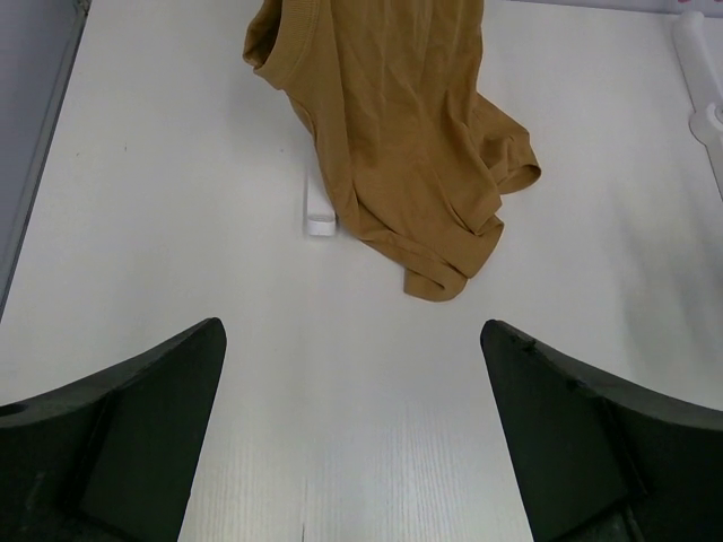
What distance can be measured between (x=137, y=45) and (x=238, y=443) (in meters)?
0.477

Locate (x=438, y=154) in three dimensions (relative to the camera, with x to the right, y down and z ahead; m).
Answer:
(0.085, -0.137, 0.497)

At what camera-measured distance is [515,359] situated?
12.3 centimetres

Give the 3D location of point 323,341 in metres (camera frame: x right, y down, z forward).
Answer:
(-0.038, 0.064, 0.422)

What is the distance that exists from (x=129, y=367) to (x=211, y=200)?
39.1 cm

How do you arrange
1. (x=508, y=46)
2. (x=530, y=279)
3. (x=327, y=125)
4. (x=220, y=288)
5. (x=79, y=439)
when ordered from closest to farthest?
(x=79, y=439) → (x=327, y=125) → (x=220, y=288) → (x=530, y=279) → (x=508, y=46)

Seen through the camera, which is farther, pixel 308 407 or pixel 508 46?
pixel 508 46

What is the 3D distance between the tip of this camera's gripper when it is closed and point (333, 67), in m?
0.253

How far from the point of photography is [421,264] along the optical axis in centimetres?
44.8

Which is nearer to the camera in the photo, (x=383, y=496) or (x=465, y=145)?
(x=383, y=496)

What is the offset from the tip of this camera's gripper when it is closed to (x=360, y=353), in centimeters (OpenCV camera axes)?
(0.0, 5.6, 27.2)

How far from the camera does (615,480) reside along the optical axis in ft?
0.248

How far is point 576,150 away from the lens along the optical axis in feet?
1.767

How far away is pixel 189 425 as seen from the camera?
0.120 metres

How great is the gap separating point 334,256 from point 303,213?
59mm

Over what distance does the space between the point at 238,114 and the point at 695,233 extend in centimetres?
55.2

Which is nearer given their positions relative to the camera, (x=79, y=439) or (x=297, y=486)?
(x=79, y=439)

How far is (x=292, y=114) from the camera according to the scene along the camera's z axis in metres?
0.512

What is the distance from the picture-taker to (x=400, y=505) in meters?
0.379

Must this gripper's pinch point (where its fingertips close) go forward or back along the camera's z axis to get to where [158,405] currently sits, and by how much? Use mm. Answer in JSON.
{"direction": "back", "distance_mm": 47}

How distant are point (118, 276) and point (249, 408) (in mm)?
183

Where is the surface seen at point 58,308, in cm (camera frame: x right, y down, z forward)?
(-28.5, 3.2, 40.8)

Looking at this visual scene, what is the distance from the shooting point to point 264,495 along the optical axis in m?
0.371

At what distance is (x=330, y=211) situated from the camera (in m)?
0.449

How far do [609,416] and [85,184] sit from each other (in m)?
0.518

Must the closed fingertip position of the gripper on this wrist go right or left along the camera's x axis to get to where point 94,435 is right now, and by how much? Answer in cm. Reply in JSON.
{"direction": "left", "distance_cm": 4.6}

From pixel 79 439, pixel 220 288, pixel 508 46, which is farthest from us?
pixel 508 46
